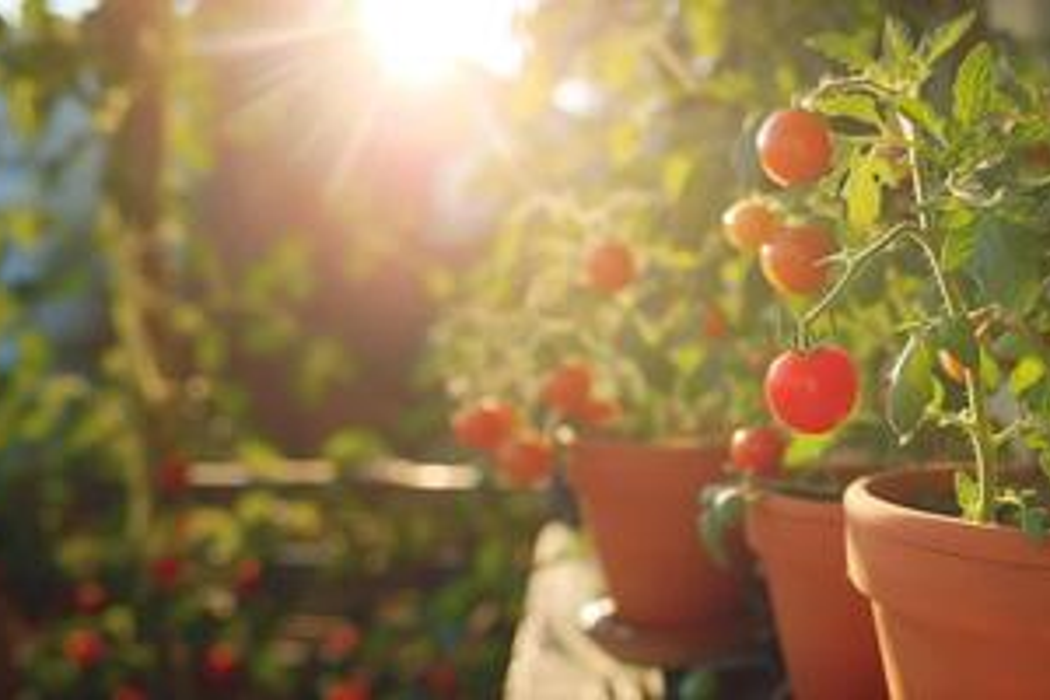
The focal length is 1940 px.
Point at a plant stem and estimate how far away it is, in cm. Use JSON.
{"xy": [957, 313], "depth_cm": 82.3}
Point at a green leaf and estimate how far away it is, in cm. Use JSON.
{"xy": [911, 386], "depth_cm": 81.0}
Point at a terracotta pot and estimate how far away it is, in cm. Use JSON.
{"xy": [652, 530], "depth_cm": 134.4}
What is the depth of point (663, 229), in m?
1.341
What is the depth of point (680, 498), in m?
1.332
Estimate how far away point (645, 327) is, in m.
1.325
